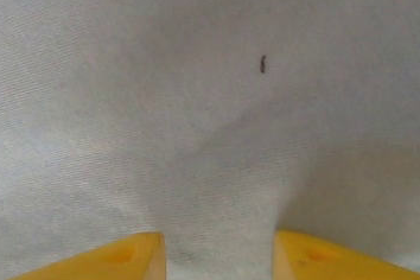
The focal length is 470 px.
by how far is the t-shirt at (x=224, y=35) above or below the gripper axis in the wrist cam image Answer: 1.5 inches up.
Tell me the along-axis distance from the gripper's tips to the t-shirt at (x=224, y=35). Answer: 0.8 inches.
